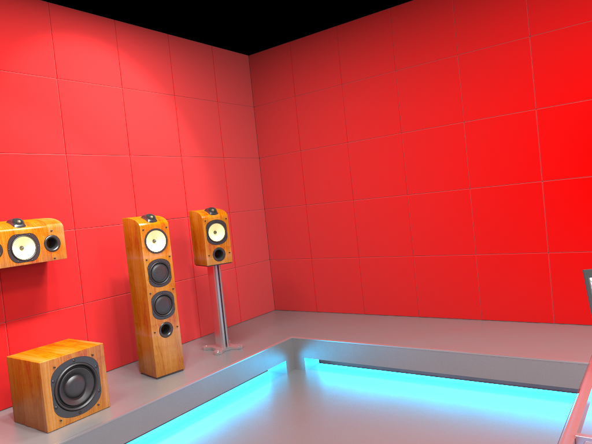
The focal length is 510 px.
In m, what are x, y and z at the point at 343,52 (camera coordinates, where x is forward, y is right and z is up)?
(4.37, 0.41, 1.44)

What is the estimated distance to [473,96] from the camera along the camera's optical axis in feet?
12.4

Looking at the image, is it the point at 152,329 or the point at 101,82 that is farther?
the point at 101,82

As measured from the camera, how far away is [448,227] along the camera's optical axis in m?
3.97

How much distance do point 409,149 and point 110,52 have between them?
237 cm

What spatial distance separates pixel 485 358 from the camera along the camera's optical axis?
122 inches

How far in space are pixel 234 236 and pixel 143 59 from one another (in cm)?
167

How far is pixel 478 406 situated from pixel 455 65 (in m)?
2.40

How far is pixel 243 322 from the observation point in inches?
183

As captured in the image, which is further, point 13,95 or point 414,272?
point 414,272

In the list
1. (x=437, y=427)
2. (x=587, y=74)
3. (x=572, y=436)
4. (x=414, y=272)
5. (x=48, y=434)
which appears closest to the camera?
(x=572, y=436)

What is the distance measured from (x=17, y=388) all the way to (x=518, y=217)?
11.0 feet

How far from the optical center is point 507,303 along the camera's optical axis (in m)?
3.77

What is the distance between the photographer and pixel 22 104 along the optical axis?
3180 millimetres

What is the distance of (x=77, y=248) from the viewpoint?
11.2ft

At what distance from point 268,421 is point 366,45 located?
118 inches

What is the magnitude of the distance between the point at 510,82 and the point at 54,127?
3.13m

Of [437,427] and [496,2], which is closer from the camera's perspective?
[437,427]

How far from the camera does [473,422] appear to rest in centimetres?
276

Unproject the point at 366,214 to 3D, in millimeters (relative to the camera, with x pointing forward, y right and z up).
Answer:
(4376, 604, 67)

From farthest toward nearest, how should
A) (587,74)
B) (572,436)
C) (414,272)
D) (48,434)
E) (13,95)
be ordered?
(414,272) → (587,74) → (13,95) → (48,434) → (572,436)

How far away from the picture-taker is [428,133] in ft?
13.1

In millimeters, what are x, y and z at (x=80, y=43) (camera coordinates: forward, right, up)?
(3527, -1485, 1231)
